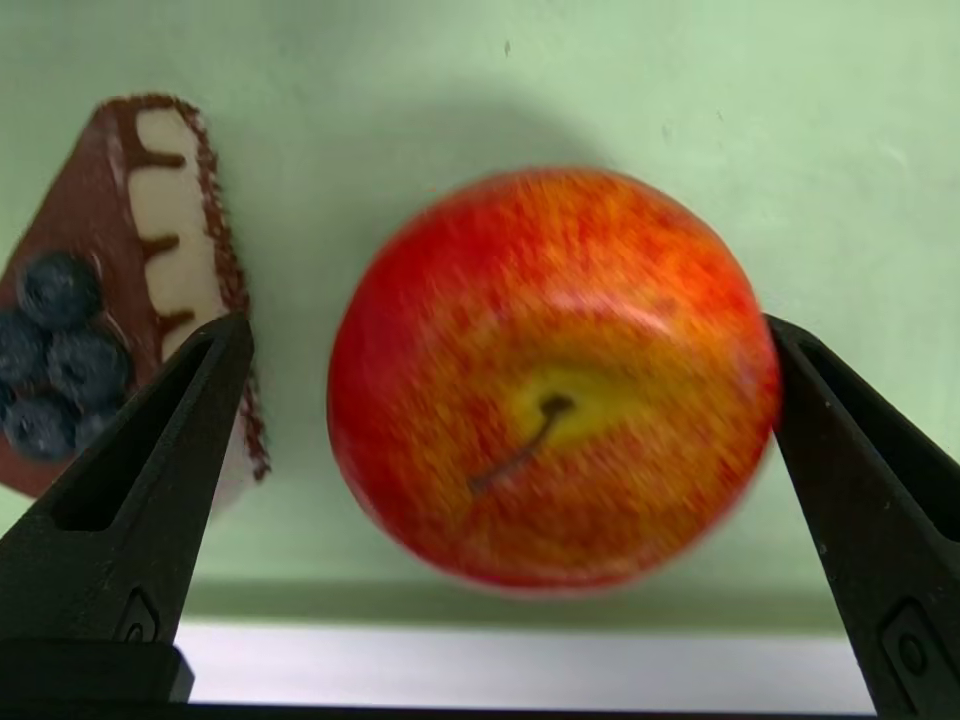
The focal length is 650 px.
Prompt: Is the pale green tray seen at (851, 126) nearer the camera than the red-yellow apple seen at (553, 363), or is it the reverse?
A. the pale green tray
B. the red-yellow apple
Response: B.

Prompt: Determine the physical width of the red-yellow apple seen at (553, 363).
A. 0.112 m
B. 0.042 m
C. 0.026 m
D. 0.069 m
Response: D.

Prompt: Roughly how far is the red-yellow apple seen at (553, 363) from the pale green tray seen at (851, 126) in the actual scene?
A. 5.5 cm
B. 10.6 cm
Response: B.

